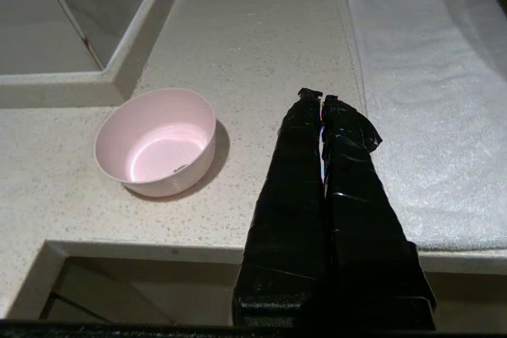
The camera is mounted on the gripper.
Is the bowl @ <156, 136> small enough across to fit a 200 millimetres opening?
yes
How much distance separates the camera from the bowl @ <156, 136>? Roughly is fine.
The camera is separated from the bowl @ <156, 136> by 41 centimetres.
